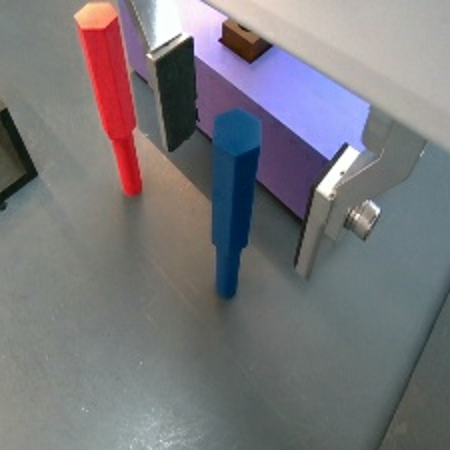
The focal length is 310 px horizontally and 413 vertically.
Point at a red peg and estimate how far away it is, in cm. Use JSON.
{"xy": [99, 25], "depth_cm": 15.9}
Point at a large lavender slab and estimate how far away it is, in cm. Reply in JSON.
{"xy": [305, 117], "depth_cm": 20.5}
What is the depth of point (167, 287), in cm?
21.1
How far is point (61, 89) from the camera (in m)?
0.294
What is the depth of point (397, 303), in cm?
21.1
